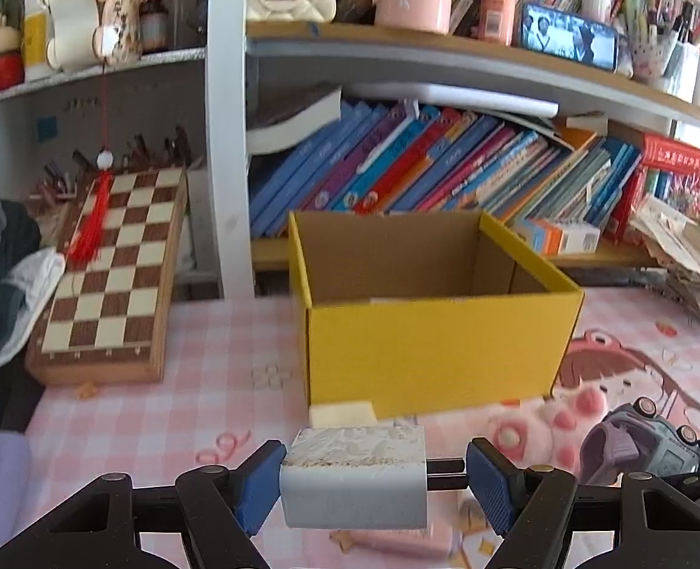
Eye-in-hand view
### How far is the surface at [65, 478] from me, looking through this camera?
11.5 inches

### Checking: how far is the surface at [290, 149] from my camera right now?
22.8 inches

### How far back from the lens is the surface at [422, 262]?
21.4 inches

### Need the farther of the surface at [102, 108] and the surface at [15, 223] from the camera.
the surface at [102, 108]

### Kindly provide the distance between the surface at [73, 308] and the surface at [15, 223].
7.1 inches

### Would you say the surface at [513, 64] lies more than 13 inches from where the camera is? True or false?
true

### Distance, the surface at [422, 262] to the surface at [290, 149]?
9.1 inches

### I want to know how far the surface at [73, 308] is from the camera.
15.6 inches

